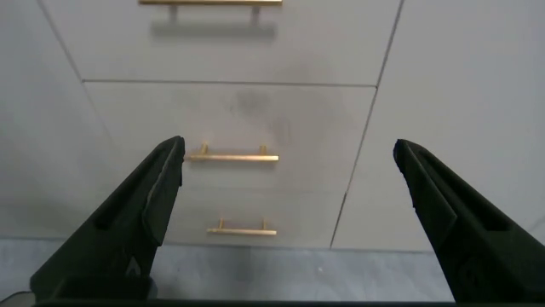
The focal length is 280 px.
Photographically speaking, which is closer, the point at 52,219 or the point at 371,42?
the point at 371,42

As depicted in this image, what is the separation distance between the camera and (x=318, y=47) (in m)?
0.35

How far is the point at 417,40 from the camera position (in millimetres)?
341

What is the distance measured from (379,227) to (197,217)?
443 mm

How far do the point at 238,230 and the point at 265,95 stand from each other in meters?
0.37

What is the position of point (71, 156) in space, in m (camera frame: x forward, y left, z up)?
(0.505, 0.360, -0.007)

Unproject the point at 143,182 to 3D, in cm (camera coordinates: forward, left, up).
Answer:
(9.0, 4.1, -1.0)

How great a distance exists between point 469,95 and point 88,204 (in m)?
0.76

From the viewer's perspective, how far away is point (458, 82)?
383 millimetres

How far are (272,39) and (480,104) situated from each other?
0.32 m

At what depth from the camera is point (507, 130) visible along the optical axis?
444mm

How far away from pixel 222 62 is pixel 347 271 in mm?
633

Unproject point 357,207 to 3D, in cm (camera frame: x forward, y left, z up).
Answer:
(61.9, -19.3, -12.3)

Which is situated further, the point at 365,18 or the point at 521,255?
the point at 365,18

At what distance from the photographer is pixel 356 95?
40.0cm

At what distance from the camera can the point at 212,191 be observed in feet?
1.89

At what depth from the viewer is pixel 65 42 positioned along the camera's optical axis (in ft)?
1.13

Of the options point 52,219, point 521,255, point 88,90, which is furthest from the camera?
point 52,219

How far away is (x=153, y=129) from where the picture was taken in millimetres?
450

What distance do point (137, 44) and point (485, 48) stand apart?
1.431 feet

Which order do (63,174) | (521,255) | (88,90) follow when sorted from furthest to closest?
(63,174) > (88,90) > (521,255)

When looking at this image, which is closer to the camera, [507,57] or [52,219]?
[507,57]

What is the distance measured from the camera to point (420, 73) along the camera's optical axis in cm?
37.4
